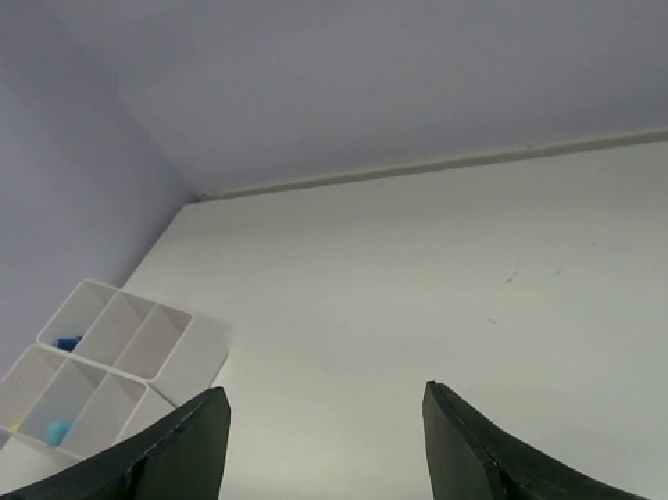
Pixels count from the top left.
(1) Give me the longest visible dimension of the white compartment box located at (164, 346).
1. 0.310 metres 2. 0.080 metres 3. 0.197 metres 4. 0.125 metres
Solution: 3.
